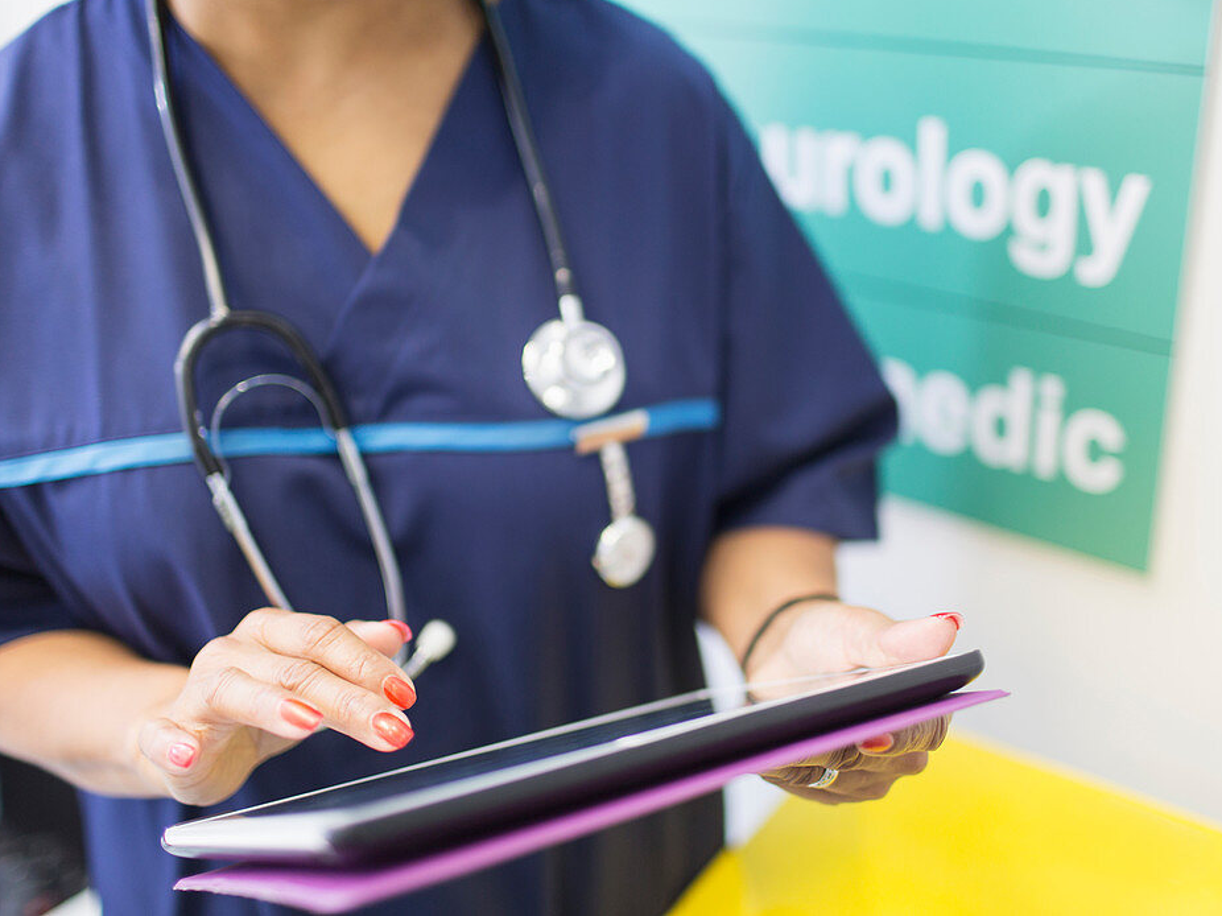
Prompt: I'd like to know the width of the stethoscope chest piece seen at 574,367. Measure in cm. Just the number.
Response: 4.4

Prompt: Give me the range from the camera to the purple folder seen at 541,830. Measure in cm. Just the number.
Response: 48.7

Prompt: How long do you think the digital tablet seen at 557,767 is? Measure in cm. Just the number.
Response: 25.0

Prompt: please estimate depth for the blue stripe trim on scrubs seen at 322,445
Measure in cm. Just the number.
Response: 70.9

